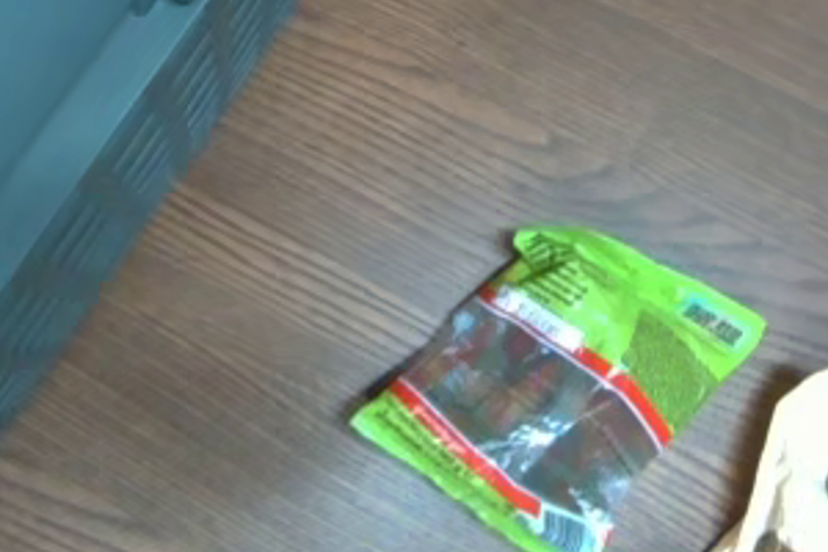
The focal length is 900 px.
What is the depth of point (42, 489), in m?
0.456
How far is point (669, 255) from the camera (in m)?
0.499
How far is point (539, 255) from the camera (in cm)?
46.8
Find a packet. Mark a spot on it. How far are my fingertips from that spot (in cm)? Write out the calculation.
Where the fingertips would meet: at (360, 480), depth ~ 9.5 cm
Packet: at (575, 362), depth ~ 44.0 cm
Ahead = object depth - fingertip depth = 44.0 - 9.5 = 34.5 cm
Right of the fingertips ~ 10.2 cm
Down from the fingertips ~ 6.4 cm
Straight-line distance = sqrt(ahead**2 + right**2 + down**2) = sqrt(34.5**2 + 10.2**2 + 6.4**2) = 36.5 cm
